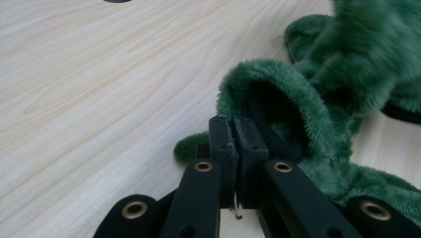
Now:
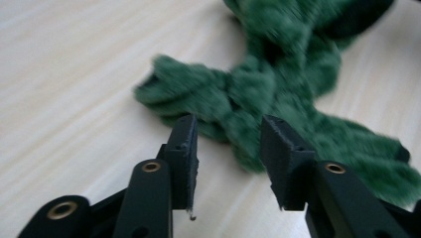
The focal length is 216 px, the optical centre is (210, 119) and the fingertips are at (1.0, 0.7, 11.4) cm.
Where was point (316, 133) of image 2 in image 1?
[350, 188]
